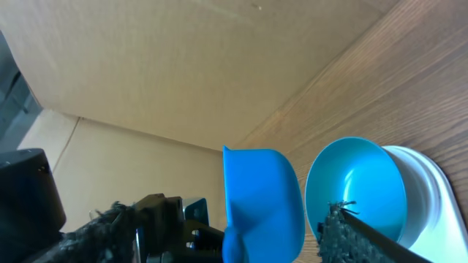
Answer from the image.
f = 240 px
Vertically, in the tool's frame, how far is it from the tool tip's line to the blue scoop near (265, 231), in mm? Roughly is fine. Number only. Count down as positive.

38

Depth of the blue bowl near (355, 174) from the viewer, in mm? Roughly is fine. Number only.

382

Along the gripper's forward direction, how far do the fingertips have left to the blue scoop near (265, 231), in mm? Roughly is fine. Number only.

28

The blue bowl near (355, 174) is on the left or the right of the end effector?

right

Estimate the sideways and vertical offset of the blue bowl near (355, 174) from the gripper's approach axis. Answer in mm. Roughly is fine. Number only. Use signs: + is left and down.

[-198, 154]

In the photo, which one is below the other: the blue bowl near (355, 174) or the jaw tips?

the jaw tips

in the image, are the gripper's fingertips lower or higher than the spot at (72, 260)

higher

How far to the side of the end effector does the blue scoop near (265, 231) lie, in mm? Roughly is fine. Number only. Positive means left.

-19

